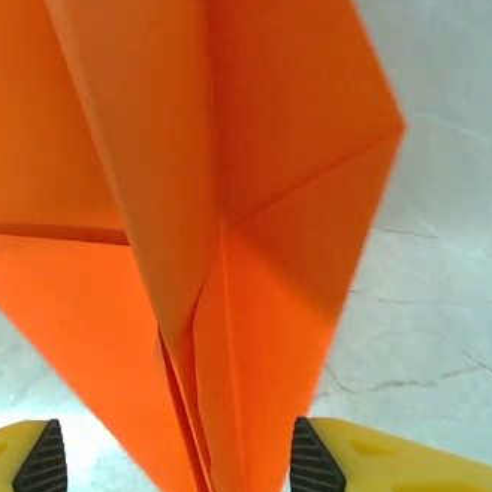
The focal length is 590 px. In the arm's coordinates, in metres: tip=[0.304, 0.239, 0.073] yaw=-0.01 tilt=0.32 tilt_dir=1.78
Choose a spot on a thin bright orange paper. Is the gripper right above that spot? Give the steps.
Thin bright orange paper: pixel (213, 51)
Spot straight below the gripper: (185, 383)
Offset right in the image ~ 0.005 m
Offset up in the image ~ 0.067 m
Image right, in the arm's axes = (cos(yaw), sin(yaw)) = (cos(-0.01), sin(-0.01)) = (1.000, -0.010)
Image up, in the arm's axes = (-sin(yaw), cos(yaw)) = (0.010, 1.000)
Move = offset right * image right + offset up * image up = 0.005 * (1.000, -0.010) + 0.067 * (0.010, 1.000) = (0.006, 0.067) m
Target = tip + move = (0.304, 0.239) + (0.006, 0.067) = (0.310, 0.306) m
Distance to move = sqrt(0.006**2 + 0.067**2) = 0.067 m
Lined up (within 0.02 m)? 0.067 >= 0.02, so no
